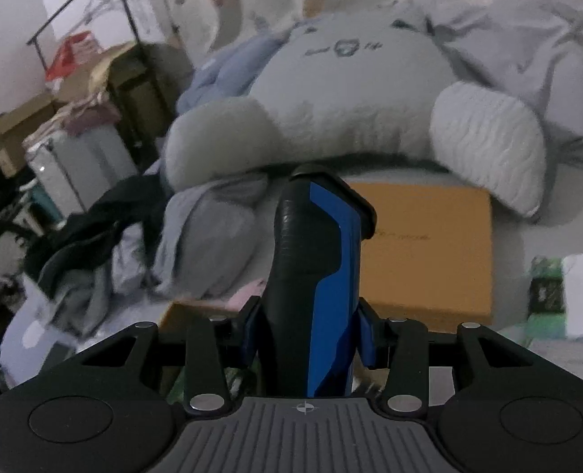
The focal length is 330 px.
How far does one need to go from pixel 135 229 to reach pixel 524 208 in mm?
645

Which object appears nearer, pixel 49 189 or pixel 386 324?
pixel 386 324

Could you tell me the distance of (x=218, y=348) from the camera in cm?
8.1

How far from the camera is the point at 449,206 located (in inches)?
18.05

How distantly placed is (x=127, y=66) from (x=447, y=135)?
4.507ft

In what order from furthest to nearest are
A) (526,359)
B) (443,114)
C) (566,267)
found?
(443,114) > (566,267) > (526,359)

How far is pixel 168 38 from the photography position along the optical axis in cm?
129.8

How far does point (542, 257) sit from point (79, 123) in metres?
1.386

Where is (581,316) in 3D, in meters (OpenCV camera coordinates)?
(0.310, 0.090, 0.255)

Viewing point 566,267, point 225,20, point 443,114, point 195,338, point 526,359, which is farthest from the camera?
point 225,20

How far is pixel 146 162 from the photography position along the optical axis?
1.443m

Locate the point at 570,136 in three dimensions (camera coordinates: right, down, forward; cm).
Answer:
(52.2, -18.4, 45.0)

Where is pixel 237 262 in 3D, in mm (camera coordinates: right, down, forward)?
(-87, 43, 539)

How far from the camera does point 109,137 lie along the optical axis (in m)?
1.184

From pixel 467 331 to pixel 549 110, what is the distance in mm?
662

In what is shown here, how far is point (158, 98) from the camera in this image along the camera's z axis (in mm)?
1367

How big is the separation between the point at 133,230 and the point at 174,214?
0.131 meters

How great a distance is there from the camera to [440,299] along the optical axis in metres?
0.355

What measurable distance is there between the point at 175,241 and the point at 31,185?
1329mm

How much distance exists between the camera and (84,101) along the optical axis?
1076mm

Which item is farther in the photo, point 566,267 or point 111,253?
point 111,253

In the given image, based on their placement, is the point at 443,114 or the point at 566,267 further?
the point at 443,114

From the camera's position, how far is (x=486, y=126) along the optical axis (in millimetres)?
416
